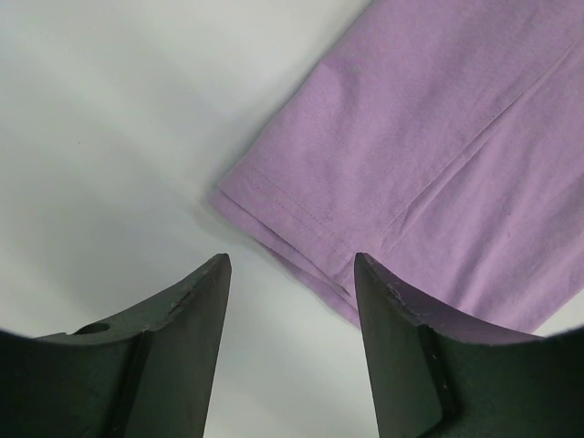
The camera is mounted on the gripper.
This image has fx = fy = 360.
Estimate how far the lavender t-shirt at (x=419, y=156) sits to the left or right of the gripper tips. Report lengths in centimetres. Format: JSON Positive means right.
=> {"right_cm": 7.2}
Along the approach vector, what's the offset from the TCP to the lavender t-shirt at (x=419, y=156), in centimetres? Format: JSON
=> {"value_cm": 6.8}
